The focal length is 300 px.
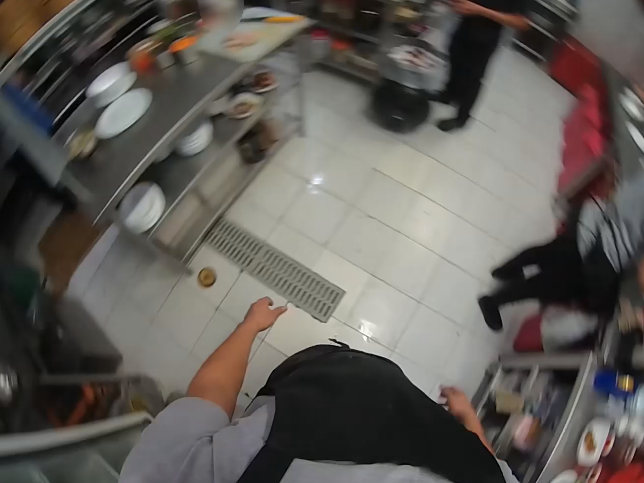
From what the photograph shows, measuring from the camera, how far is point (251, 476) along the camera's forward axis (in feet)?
0.538

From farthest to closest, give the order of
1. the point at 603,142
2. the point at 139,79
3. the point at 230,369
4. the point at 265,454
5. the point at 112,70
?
the point at 603,142
the point at 139,79
the point at 112,70
the point at 230,369
the point at 265,454

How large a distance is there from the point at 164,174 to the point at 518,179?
2.123 metres

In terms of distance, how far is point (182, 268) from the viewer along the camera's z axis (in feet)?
4.731

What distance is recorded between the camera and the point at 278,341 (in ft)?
4.539

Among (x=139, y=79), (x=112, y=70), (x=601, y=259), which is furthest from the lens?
(x=139, y=79)

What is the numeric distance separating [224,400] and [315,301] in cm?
113.0

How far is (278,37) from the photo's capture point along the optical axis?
0.942 meters

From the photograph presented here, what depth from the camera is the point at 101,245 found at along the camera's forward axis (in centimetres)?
146.3

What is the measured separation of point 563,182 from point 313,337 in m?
1.847

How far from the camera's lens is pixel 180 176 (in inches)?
48.46

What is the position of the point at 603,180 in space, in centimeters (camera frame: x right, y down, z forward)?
(137.5, -31.5, 97.2)

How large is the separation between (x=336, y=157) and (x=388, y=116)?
0.411 meters

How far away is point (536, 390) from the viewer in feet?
2.671

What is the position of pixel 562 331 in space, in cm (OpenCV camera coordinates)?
(92.8, 34.8, 85.4)

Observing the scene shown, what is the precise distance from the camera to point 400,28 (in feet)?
5.458

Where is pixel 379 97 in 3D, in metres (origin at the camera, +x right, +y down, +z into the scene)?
(0.313, -0.813, 1.543)

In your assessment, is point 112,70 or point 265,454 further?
point 112,70

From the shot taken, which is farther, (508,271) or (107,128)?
(508,271)

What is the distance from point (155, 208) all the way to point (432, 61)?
152.7 centimetres

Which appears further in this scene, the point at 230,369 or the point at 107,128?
the point at 107,128

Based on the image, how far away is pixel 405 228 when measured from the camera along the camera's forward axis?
1.651m

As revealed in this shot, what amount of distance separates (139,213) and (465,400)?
1221mm
